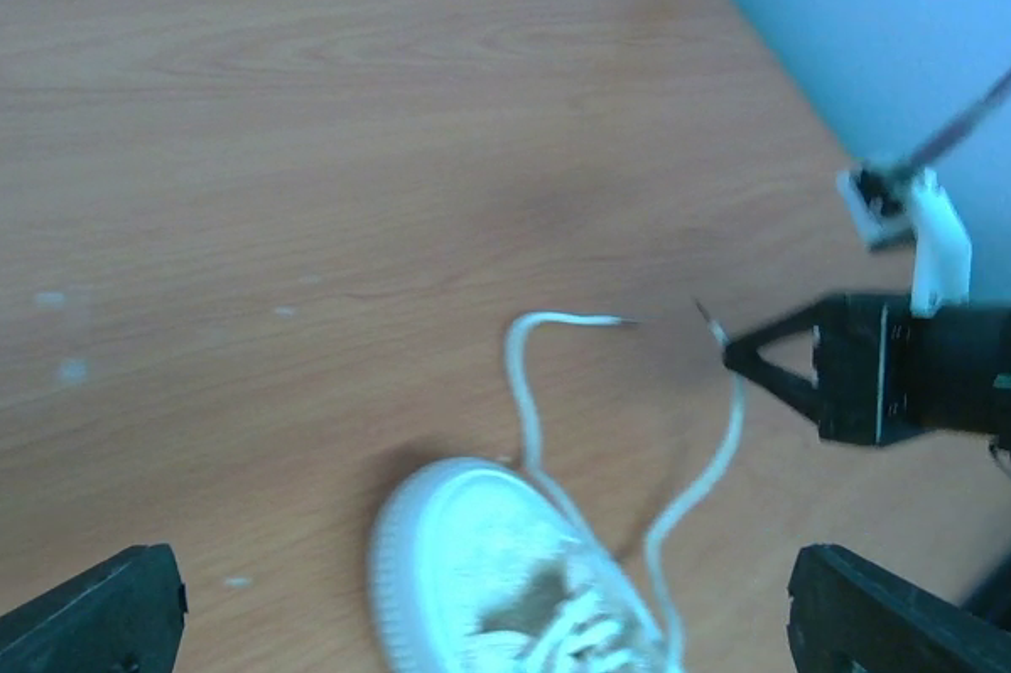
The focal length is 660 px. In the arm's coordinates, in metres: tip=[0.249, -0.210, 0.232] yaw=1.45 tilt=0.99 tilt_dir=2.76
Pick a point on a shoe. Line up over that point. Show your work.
Shoe: pixel (522, 641)
Going straight down, the gripper lands at: (292, 671)
Gap right in the picture ≈ 0.084 m
Gap up in the picture ≈ 0.010 m
Picture right, in the arm's axes = (cos(yaw), sin(yaw)) = (cos(1.45), sin(1.45)) = (0.121, 0.993)
Picture up, in the arm's axes = (-sin(yaw), cos(yaw)) = (-0.993, 0.121)
Move = gap right × picture right + gap up × picture up = 0.084 × (0.121, 0.993) + 0.010 × (-0.993, 0.121) = (0.000, 0.085) m
Goal = tip + move = (0.249, -0.210) + (0.000, 0.085) = (0.249, -0.125) m
Length of the move = √(0.000² + 0.085²) = 0.085 m
Lined up to begin with (within 0.02 m)? 0.085 ≥ 0.02, so no
